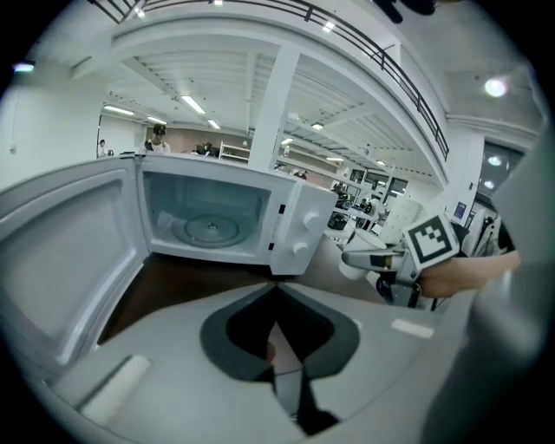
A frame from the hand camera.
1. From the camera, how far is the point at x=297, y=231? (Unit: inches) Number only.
11.0
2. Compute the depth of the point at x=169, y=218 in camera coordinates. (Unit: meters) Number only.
0.328
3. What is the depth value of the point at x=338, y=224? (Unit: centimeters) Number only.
205.0
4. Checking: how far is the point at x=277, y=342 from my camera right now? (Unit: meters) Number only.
0.188
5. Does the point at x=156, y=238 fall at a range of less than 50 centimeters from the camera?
yes
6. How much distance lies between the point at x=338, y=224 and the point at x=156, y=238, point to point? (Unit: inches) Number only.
87.6
